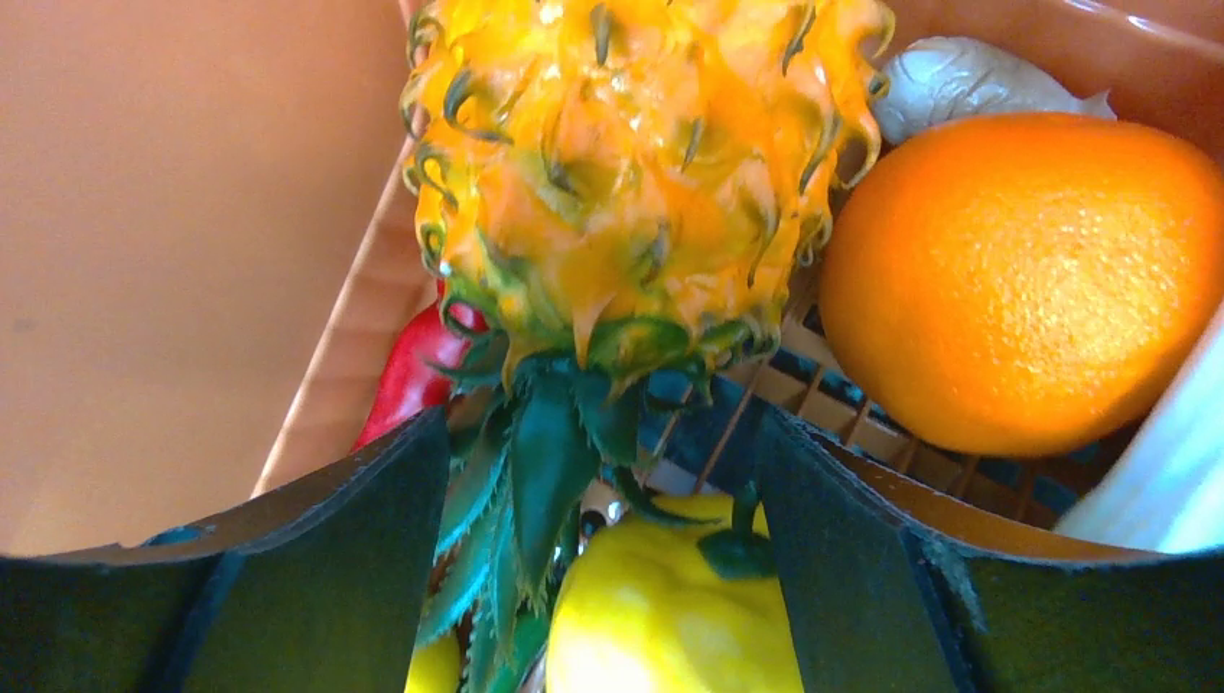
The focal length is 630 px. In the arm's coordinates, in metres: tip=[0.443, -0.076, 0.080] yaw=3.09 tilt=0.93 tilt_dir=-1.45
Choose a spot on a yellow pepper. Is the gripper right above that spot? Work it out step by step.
Yellow pepper: pixel (664, 628)
Going straight down, the gripper lands at: (602, 418)
Error right in the image ≈ 0.018 m
Error up in the image ≈ -0.040 m
Image right, in the arm's axes = (cos(yaw), sin(yaw)) = (cos(3.09), sin(3.09)) = (-0.999, 0.052)
Image up, in the arm's axes = (-sin(yaw), cos(yaw)) = (-0.052, -0.999)
Move = error right * image right + error up * image up = 0.018 * (-0.999, 0.052) + (-0.040) * (-0.052, -0.999) = (-0.016, 0.041) m
New position = tip + move = (0.443, -0.076) + (-0.016, 0.041) = (0.427, -0.035) m
Distance to move = sqrt((-0.016)^2 + 0.041^2) = 0.044 m
Lined up (within 0.02 m)? 0.044 >= 0.02, so no
